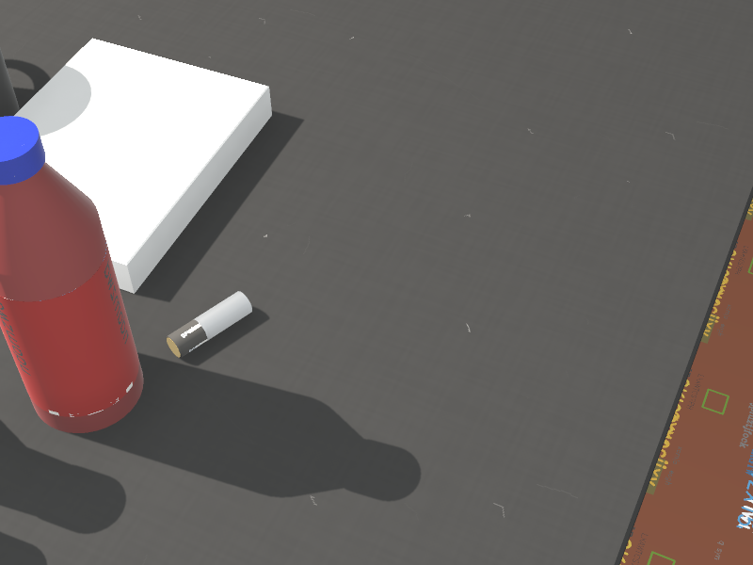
- Distance from the bottle at (60, 293) to the surface at (3, 353)?
a: 225 mm
b: 136 mm
- b
- Distance from the box at (144, 142) to the battery at (209, 324)?
a: 149 mm
b: 72 mm
- a
- Distance from the surface at (533, 104) to the surface at (122, 273)?
a: 306 mm
b: 197 mm
c: 82 mm
d: 127 mm
- a
- Distance from the surface at (108, 110) to the surface at (107, 93)?
- 18 mm
- Distance from the surface at (161, 84) to the surface at (27, 326)?
a: 269 mm
b: 545 mm
- a
- What's the depth to the battery at (209, 324)?
a: 1241 mm
b: 616 mm
- b
